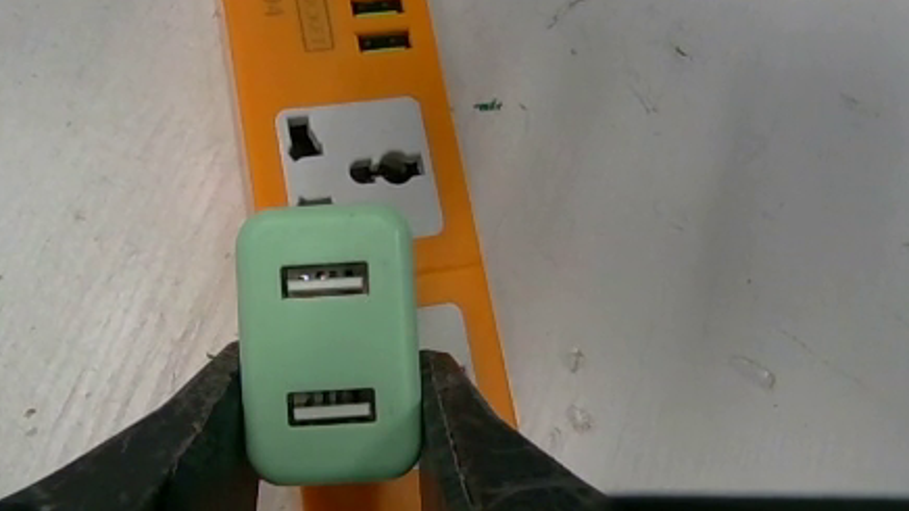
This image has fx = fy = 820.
Estimate the green plug at x=330, y=347's real width, not how big it looks in the image. Give it in centimetres. Digits only. -> 2.5
Camera-to-green plug at x=330, y=347 range, in centimetres? Digits only. -> 11.6
Estimate the actual length of the green plug at x=330, y=347. Give it in centimetres. Digits only. -> 3.9
